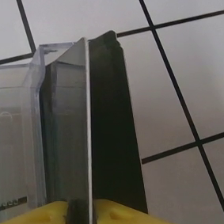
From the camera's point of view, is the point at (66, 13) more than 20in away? no
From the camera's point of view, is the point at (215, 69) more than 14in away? no
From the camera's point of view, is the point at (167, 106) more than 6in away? yes
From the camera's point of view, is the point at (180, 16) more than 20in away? no
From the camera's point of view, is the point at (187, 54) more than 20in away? no
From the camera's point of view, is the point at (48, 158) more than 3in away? yes
